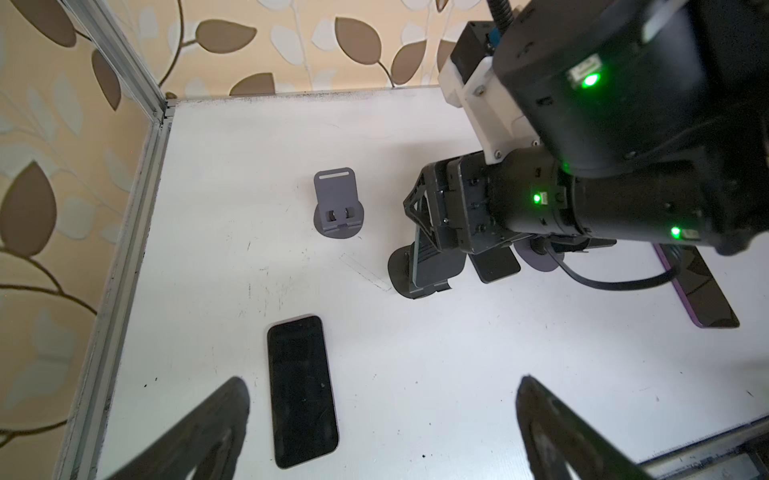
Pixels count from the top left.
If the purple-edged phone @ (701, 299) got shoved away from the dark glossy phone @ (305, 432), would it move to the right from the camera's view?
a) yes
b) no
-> a)
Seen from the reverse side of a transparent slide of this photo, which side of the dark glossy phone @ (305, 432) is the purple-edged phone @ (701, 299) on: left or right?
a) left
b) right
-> a)
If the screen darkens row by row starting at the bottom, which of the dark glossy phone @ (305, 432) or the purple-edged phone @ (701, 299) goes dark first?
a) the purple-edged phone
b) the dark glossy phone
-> b)
